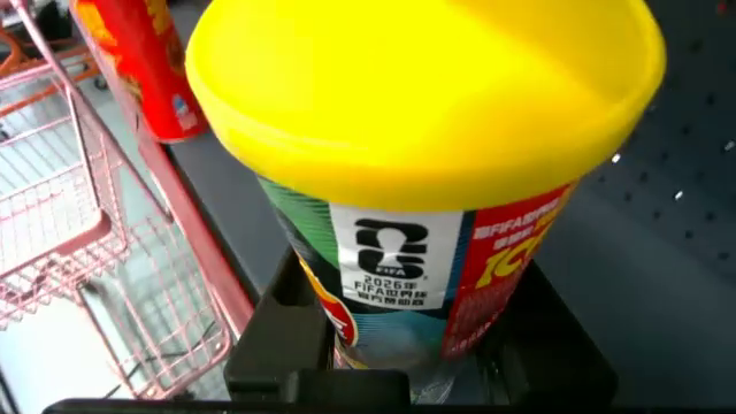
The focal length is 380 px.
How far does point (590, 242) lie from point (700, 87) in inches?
5.04

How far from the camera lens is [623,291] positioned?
0.283 metres

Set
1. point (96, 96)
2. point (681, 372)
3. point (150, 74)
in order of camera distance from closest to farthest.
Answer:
point (681, 372) → point (150, 74) → point (96, 96)

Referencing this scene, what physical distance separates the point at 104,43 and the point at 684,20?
0.422 m

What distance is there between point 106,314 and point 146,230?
0.996 ft

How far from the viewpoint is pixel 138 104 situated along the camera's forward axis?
1.149ft

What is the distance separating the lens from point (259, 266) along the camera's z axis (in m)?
0.297

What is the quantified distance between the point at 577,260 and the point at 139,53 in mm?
390

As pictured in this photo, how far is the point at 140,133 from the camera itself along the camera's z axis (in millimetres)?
416

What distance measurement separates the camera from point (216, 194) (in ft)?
1.123

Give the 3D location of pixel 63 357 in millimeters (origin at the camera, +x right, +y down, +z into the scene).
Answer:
(-936, 453, 1158)

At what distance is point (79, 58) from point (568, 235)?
2.850 meters

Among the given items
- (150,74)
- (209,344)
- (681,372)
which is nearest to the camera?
(681,372)

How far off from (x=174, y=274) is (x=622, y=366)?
1303mm

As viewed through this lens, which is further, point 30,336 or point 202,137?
point 30,336

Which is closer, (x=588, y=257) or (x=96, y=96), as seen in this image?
(x=588, y=257)

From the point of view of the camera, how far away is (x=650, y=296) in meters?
0.281

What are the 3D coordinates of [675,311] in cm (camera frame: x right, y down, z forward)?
(22.0, 7.3, 27.4)

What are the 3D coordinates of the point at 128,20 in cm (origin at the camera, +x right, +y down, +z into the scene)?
(-18.6, -14.5, 28.9)

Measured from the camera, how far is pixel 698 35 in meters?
0.246

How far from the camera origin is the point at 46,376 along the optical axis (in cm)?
113.5

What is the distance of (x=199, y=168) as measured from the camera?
36.3 cm

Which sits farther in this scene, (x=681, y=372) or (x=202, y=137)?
(x=202, y=137)
